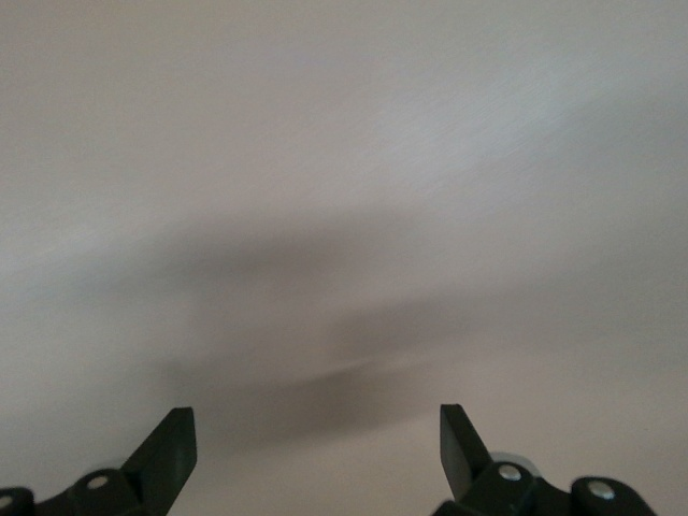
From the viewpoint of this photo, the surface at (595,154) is 20 cm away.
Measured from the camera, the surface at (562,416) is 22 cm away.
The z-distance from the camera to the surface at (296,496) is 23 cm.
